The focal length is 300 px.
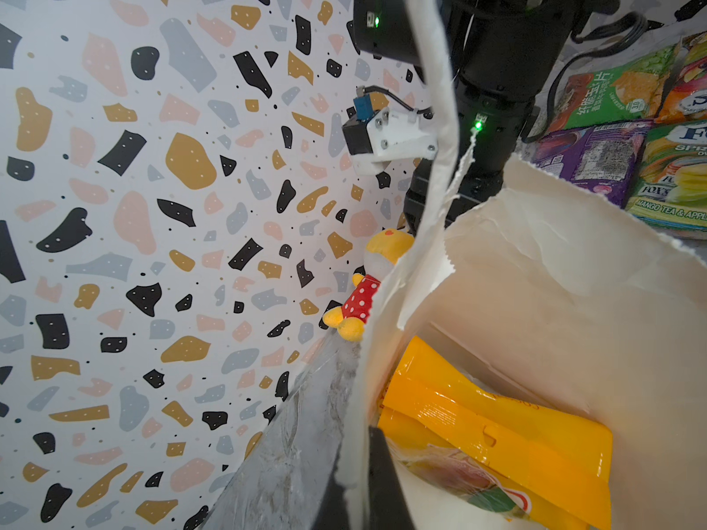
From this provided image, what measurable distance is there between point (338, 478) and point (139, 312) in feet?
1.484

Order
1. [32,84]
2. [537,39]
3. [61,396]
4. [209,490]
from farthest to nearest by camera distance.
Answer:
[209,490] → [61,396] → [32,84] → [537,39]

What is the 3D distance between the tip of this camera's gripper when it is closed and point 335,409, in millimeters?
383

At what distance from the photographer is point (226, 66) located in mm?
423

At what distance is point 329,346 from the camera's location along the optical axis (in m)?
0.529

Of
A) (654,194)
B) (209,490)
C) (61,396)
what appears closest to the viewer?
(654,194)

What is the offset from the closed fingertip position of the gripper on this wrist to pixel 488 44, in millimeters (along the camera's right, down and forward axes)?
(76, -176, 85)

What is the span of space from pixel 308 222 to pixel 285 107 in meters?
0.168

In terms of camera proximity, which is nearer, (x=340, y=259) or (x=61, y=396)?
(x=61, y=396)

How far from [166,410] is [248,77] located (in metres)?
0.473

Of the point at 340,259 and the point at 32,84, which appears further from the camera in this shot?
the point at 340,259

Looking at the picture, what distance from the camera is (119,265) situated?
0.399 meters

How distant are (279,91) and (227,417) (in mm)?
500

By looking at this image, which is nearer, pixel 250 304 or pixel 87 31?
pixel 87 31

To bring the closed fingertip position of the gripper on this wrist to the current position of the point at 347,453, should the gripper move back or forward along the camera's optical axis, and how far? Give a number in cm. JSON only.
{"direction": "back", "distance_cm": 1.8}

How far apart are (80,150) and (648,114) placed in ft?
2.240

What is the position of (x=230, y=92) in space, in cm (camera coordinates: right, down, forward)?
(-16.9, -22.2, 43.1)

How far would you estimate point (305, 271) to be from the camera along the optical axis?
1.762 ft

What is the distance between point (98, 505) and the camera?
1.399ft

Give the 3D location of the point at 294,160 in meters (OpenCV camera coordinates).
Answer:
(-0.094, -0.156, 0.492)

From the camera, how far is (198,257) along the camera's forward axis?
44.4 centimetres

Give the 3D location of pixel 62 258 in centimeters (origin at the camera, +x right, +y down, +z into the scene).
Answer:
(-34.3, -0.7, 36.9)

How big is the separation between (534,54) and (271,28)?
40.3 centimetres

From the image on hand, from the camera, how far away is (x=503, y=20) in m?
0.167

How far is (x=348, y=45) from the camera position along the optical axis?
0.504 meters

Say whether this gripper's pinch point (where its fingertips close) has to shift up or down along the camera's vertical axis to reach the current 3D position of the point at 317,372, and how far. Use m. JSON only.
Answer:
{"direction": "down", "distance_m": 0.122}

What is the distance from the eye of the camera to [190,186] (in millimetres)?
424
